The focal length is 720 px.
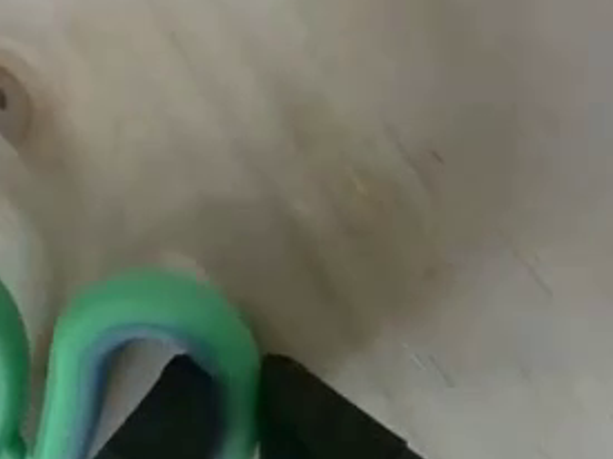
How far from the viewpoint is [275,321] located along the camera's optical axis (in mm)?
101

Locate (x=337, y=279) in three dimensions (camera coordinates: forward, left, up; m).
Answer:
(0.099, -0.004, -0.007)

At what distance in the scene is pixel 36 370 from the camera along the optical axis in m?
0.094

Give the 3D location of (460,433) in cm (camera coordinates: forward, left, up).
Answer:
(10.6, -2.1, -2.9)

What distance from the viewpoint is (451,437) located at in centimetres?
10.6

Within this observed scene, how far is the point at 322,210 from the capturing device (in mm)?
96

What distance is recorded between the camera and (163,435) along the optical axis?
0.243 feet

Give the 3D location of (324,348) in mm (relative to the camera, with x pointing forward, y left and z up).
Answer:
(102, -2, -17)

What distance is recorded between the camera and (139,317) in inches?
3.54

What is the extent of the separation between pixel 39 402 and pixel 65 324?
0.015 m

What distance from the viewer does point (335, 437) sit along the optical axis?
77 millimetres

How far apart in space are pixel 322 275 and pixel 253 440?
0.078 ft

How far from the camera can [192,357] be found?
0.095 metres

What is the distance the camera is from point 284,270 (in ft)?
0.323
